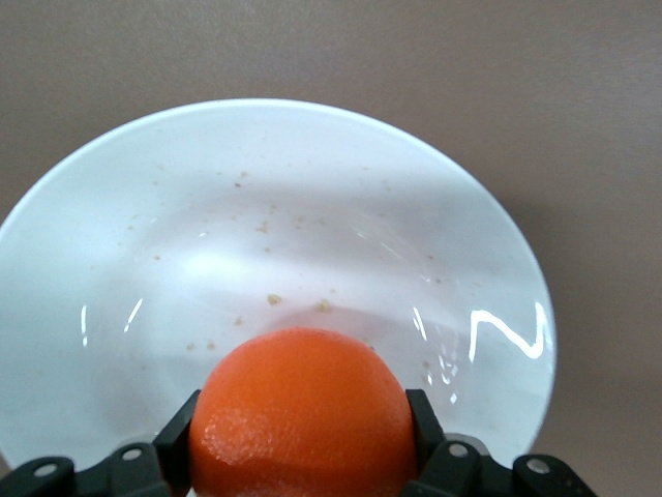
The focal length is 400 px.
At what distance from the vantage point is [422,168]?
0.15 metres

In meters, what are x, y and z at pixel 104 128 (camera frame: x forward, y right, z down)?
(0.159, -0.091, -0.049)

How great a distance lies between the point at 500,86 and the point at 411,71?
37mm

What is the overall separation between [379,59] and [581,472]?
0.26 metres

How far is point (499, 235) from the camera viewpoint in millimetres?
160

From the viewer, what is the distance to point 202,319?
184 mm

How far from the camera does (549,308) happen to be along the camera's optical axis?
0.18 m

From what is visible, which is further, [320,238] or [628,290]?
[628,290]

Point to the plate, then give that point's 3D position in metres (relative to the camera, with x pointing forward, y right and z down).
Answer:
(310, 206), at (0.165, -0.010, -0.019)

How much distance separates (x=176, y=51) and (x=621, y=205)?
200 mm

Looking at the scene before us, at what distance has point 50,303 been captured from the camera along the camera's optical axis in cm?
15.7

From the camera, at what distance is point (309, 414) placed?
11.0cm

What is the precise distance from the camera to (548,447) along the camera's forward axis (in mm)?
227

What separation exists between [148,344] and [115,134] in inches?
4.00

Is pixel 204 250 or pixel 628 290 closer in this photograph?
pixel 204 250

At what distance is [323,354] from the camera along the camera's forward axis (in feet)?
0.41

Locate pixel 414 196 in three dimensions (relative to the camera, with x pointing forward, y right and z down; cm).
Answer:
(15.6, 3.1, -2.2)

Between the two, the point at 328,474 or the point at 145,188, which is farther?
the point at 145,188
